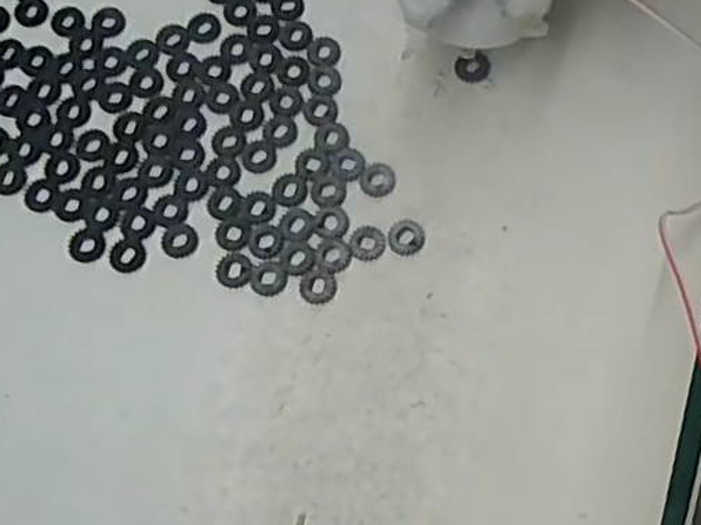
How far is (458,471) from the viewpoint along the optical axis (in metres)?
0.22

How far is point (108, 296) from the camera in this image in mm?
246

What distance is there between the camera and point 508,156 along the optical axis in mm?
241

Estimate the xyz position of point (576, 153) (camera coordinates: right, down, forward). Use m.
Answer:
(0.068, -0.033, 0.239)

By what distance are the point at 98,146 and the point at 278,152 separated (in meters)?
0.06

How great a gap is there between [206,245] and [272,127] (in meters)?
0.04

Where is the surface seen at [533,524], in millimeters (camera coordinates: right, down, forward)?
(49, 70, 211)

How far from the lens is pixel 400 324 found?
232 mm

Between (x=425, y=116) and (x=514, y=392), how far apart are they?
0.09 metres

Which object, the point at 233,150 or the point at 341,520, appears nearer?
the point at 341,520

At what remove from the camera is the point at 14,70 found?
0.27m

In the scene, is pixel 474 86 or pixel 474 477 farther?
pixel 474 86

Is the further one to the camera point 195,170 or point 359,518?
point 195,170

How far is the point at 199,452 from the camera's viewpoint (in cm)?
22.9

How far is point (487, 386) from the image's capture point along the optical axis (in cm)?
22.2

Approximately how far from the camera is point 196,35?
0.878ft

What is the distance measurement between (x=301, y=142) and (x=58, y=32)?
9.0 centimetres

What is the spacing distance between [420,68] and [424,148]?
0.03 m

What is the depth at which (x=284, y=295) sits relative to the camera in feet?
0.79

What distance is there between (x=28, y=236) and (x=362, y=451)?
12.1cm

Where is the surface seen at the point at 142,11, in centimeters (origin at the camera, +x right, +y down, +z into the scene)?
(-6.7, -8.2, 27.2)
